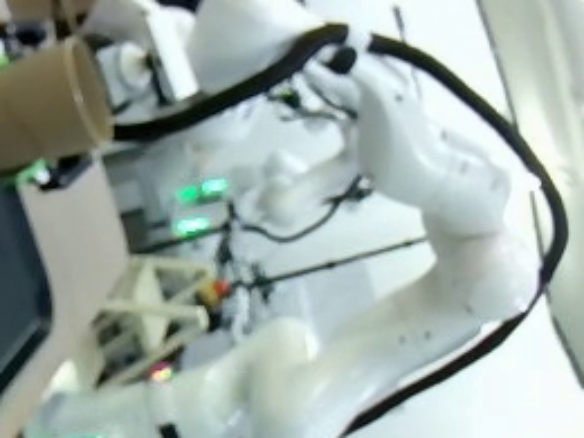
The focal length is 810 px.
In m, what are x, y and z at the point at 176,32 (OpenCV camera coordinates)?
(-0.099, -0.168, 0.714)

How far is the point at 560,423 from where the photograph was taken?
441.0cm

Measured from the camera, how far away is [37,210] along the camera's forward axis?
86.7cm

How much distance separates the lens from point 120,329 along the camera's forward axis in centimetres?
256.3

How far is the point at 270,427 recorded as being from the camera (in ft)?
3.30

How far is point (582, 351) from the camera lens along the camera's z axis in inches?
185.38

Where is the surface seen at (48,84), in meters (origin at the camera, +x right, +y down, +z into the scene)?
(-0.169, -0.097, 0.554)

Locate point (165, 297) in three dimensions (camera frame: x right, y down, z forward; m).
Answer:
(-0.389, 0.242, 2.491)

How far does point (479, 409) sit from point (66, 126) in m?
4.11

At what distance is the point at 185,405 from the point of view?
3.511ft

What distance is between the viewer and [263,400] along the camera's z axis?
3.349ft

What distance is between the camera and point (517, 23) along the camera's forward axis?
14.135ft

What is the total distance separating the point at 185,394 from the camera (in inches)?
42.38
